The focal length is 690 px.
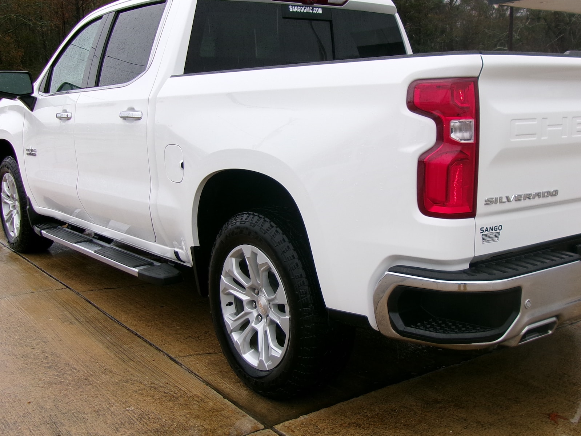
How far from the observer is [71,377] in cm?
367

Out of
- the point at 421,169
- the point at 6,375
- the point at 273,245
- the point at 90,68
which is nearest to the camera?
the point at 421,169

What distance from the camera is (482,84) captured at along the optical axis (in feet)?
7.90

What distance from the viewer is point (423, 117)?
95.8 inches

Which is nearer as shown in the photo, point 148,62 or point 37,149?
point 148,62

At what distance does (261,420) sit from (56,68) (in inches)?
141

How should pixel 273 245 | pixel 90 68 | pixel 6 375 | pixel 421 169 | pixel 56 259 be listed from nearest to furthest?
pixel 421 169 → pixel 273 245 → pixel 6 375 → pixel 90 68 → pixel 56 259

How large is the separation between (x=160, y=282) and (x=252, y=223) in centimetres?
100

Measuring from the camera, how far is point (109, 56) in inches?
185

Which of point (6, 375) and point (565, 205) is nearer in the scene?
point (565, 205)

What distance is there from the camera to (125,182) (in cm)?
427

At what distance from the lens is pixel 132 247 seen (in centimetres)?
482

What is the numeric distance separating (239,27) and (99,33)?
128 cm

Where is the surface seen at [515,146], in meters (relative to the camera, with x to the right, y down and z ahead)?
(0.84, -0.27, 2.52)

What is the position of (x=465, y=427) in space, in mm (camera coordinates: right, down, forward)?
(786, 939, 3031)

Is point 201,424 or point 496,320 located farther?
point 201,424

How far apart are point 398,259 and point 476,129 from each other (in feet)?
1.85

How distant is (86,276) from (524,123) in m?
4.14

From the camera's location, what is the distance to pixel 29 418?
3230 mm

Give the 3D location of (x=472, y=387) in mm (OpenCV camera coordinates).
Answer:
(928, 864, 3442)

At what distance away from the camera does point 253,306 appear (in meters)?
3.35

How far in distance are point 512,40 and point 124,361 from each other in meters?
30.1

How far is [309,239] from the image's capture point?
295 centimetres
